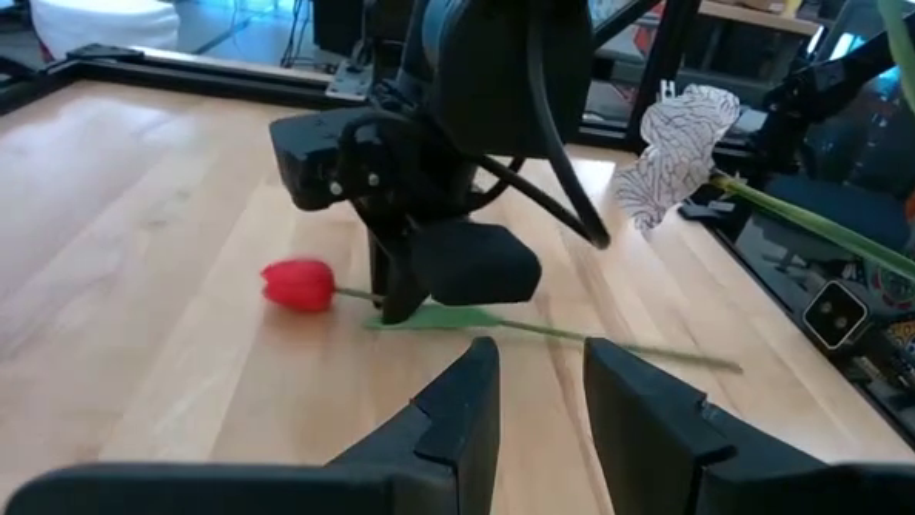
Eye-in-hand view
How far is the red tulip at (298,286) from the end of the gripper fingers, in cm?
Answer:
25.2 cm
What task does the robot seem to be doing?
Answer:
Picking up a flower
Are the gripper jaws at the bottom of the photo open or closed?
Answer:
They are open, with a gap between them.
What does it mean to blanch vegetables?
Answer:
Boil briefly, then cool in ice water
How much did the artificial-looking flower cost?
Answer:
I can't tell its price from the photo.
